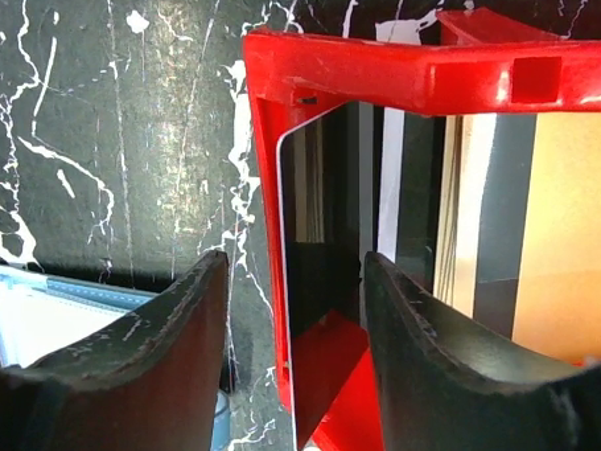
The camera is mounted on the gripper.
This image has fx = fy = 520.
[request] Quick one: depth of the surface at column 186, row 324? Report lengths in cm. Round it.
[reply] Roughly 9 cm from the viewpoint.
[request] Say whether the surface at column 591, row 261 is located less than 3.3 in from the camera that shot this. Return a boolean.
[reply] false
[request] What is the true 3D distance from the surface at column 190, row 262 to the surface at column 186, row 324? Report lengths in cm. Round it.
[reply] Close to 10 cm.
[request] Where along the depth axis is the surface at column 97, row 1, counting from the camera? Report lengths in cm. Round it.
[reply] About 15 cm from the camera.
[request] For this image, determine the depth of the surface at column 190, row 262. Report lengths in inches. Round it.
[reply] Looks like 8 in.
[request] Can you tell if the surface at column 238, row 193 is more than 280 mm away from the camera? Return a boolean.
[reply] false
